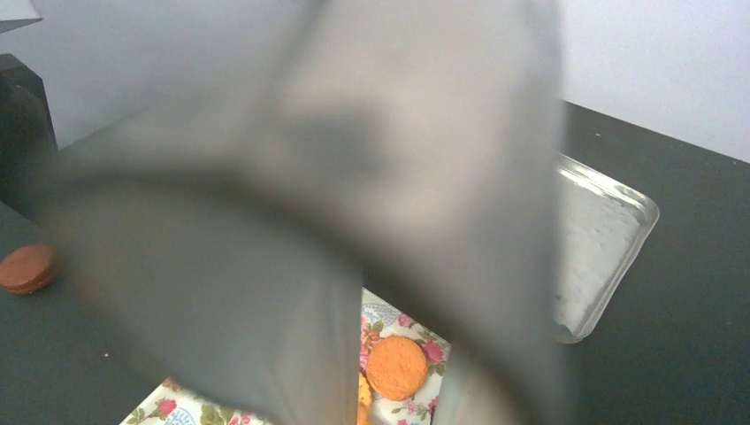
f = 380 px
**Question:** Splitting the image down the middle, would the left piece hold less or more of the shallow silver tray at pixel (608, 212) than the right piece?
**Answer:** less

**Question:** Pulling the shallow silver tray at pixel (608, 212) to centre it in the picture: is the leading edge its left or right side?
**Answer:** left

